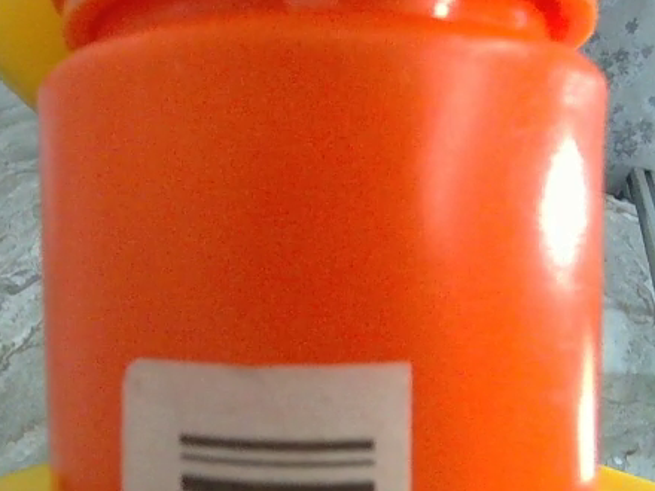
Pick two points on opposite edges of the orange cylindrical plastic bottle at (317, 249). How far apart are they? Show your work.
Physical size ≈ 5.2 cm
Endpoints: (45, 249), (600, 249)
Apparent size = 600 - 45 = 555 px
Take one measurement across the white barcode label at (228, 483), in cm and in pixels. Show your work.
Physical size ≈ 2.4 cm
Endpoints: (122, 483), (408, 485)
Apparent size = √((408 - 122)² + (485 - 483)²) = 286 px
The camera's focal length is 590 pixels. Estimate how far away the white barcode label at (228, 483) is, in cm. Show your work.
Depth = focal length × physical size / apparent size = 590 × 2.4 / 286 = 5.0 cm
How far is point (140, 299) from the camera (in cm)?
4.8
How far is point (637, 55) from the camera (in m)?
0.59
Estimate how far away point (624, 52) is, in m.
0.59
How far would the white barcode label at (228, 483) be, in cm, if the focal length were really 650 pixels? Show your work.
Depth = focal length × physical size / apparent size = 650 × 2.4 / 286 = 5.5 cm
